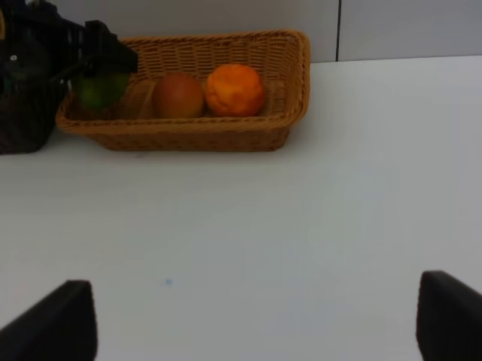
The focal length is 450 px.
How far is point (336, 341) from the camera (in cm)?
38.2
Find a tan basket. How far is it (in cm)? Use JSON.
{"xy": [128, 125], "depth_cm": 50.5}
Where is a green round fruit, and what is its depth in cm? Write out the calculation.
Pixel: (98, 92)
Edges: (75, 93), (126, 88)
Apparent size = √((126 − 75)² + (93 − 88)²) = 51 px
Actual size ≈ 5.9 cm
Depth = focal length × actual size / apparent size = 450 × 5.9 / 51 = 52.1 cm
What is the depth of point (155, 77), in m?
0.671
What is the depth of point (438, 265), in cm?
42.2
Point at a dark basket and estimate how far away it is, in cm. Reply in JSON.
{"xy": [27, 110], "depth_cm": 54.6}
